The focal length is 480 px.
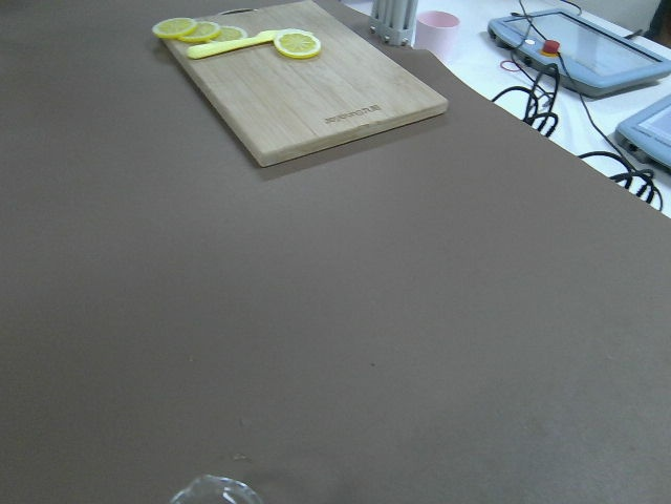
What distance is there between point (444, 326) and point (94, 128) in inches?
15.98

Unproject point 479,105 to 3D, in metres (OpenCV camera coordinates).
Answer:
(0.174, -0.177, 0.592)

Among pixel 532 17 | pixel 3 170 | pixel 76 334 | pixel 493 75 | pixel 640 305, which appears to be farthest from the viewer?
pixel 532 17

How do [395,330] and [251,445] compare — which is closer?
[251,445]

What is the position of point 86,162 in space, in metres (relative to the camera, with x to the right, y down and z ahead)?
(-0.241, -0.085, 0.467)

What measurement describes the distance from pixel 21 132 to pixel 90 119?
0.219ft

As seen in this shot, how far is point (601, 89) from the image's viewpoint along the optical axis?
0.813 metres

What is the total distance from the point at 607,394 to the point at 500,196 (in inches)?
8.21

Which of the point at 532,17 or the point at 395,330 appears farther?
the point at 532,17

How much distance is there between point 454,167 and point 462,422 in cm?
27.6

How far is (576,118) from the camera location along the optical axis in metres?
0.755

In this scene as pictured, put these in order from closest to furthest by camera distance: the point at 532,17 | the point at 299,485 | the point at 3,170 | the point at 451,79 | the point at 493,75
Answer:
the point at 299,485 → the point at 3,170 → the point at 451,79 → the point at 493,75 → the point at 532,17

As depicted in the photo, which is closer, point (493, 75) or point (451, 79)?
point (451, 79)

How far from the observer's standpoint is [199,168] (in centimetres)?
47.3

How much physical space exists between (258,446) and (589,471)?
0.203m

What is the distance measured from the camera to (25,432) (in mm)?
289

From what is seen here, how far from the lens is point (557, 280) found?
1.321 feet

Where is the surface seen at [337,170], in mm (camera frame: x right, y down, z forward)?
(0, -80, 485)

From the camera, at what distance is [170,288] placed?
370 millimetres

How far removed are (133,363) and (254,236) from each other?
0.141 metres

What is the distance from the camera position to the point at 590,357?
35.4 cm

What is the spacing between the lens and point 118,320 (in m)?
0.347

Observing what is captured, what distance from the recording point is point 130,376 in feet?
1.045
